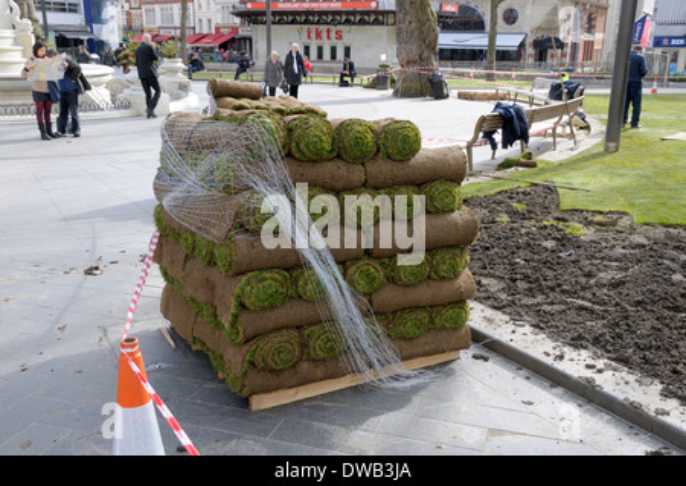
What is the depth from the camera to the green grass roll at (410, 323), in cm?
430.1
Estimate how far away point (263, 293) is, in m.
3.688
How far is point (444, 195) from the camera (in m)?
4.316
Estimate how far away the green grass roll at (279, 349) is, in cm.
379.9
